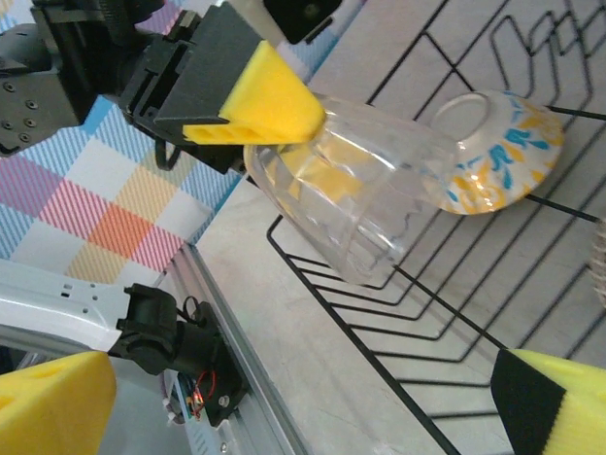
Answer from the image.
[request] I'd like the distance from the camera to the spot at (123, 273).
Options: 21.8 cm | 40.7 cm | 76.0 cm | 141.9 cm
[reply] 76.0 cm
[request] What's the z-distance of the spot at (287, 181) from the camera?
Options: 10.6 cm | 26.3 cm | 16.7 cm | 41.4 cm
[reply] 16.7 cm
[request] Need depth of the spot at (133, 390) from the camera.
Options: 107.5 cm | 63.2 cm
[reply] 63.2 cm
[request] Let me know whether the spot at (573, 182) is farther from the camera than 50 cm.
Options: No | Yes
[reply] No
